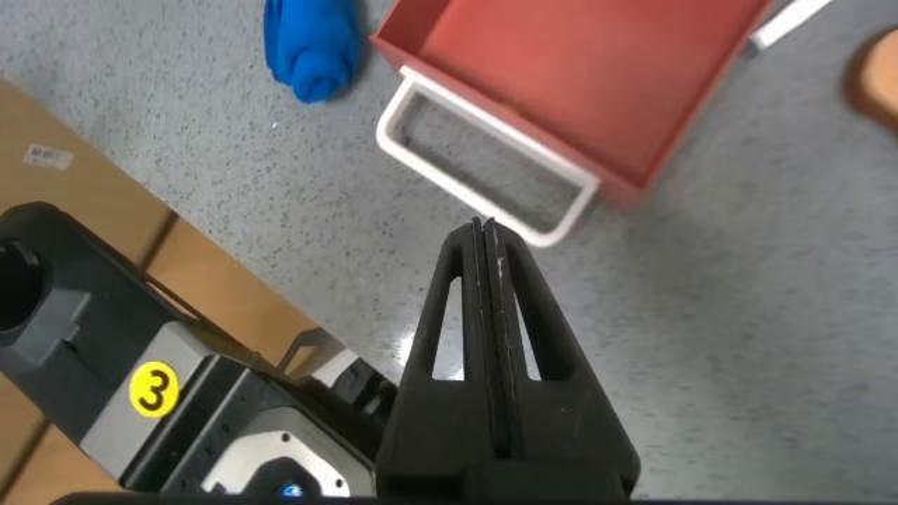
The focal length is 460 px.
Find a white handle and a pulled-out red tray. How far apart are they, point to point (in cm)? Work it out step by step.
White handle: pixel (416, 84), depth ≈ 31.2 cm
Pulled-out red tray: pixel (591, 75), depth ≈ 32.3 cm
Offset in the image plane ≈ 12.5 cm
Depth offset = 32.3 − 31.2 = 1.1 cm
Distance = √(offset in the image plane² + depth offset²) = √(12.5² + 1.1²) = 12.5 cm
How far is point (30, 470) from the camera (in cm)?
141.0
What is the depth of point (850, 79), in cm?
28.6
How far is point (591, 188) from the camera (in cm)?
28.1
